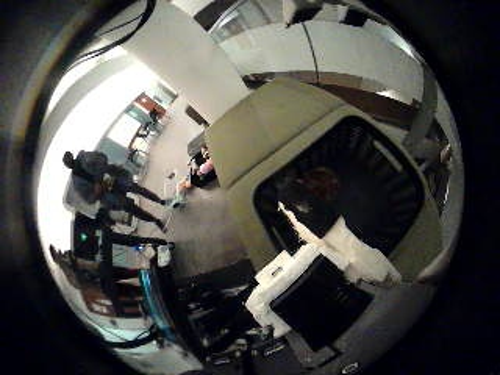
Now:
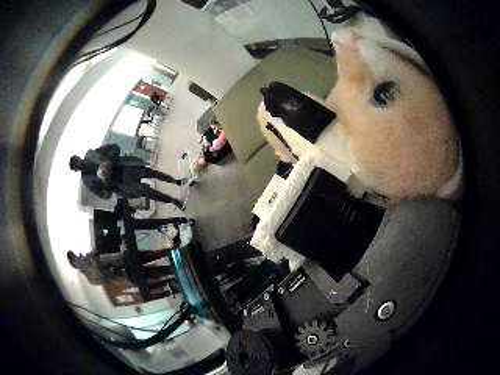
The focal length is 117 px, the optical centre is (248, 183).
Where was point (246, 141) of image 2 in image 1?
[231, 169]
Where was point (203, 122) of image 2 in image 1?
[194, 145]
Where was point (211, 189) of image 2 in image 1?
[194, 214]
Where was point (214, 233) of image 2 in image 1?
[193, 259]
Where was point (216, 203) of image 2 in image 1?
[197, 229]
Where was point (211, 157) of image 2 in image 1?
[198, 180]
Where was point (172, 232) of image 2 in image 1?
[150, 252]
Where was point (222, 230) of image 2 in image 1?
[201, 257]
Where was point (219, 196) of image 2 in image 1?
[201, 221]
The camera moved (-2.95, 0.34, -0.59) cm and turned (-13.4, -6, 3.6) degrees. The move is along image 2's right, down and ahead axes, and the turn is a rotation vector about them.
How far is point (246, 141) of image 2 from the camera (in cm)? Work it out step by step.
In image 1: (231, 169)
Lens distortion: small
Corrected for the turn = (231, 169) rotated by (13.4, 6, -3.6) degrees = (241, 141)
Parallax in x = 241 - 246 = -5 px, too small to triangulate
Estimated depth ~ 54.8 cm
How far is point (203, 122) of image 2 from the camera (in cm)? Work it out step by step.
In image 1: (194, 145)
Lens distortion: too large to triangulate
Estimated depth ~ 135.7 cm
